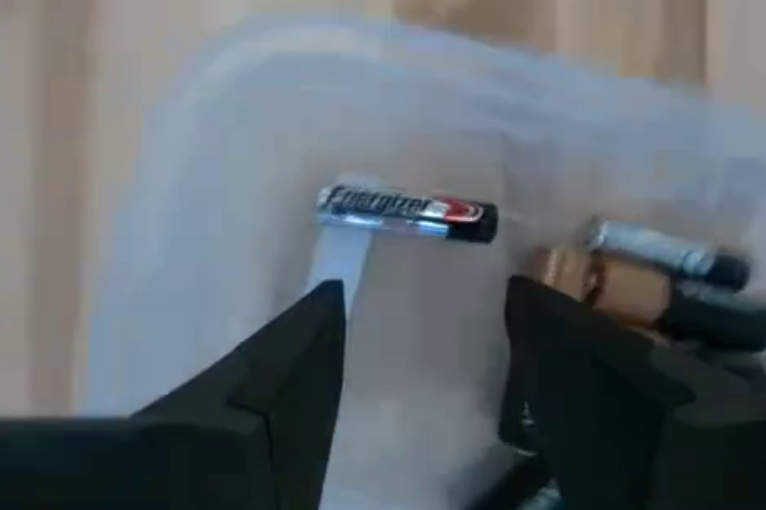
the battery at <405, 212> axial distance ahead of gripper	2 centimetres.
